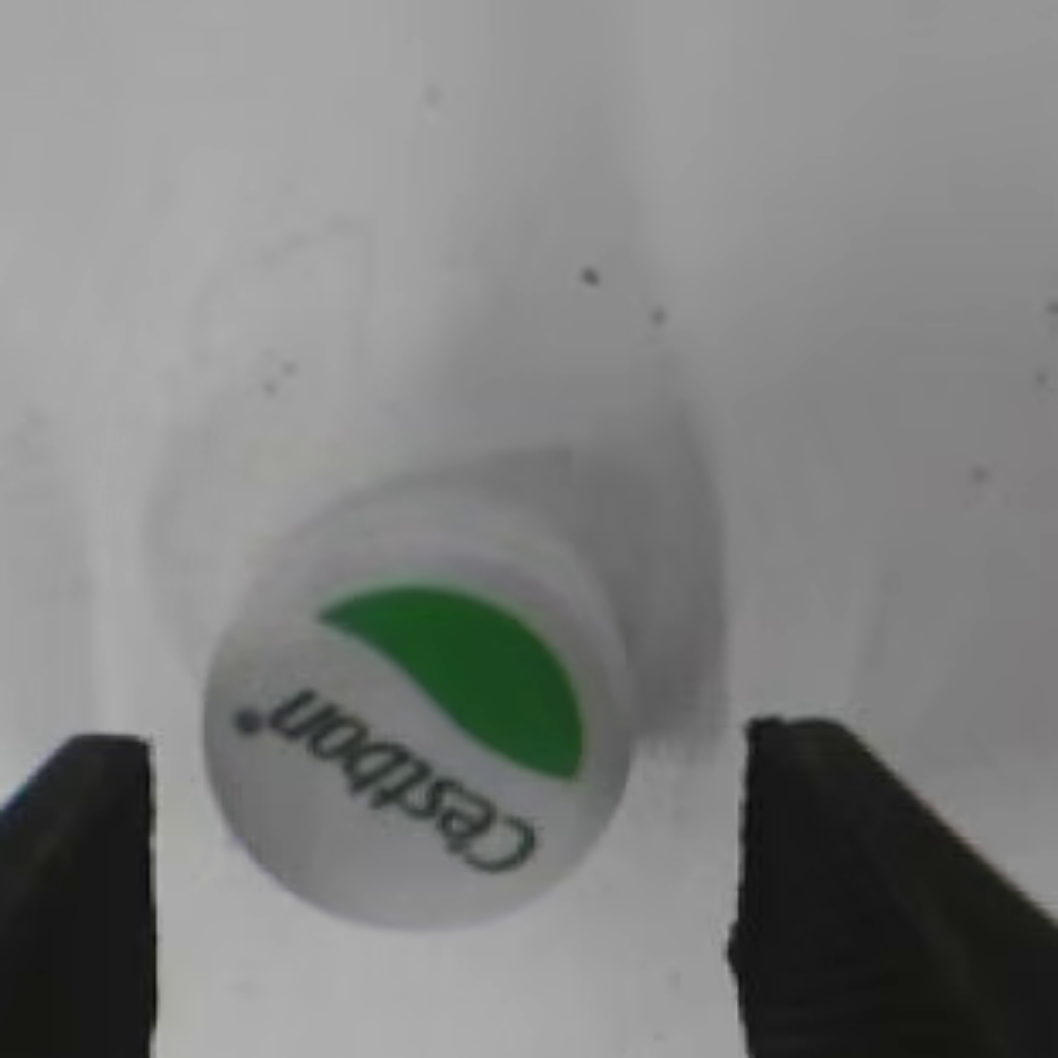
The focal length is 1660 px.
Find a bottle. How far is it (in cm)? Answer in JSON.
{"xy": [420, 709], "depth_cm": 11.3}
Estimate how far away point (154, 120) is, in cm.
11.4
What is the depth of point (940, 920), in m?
0.090
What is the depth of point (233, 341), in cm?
11.8
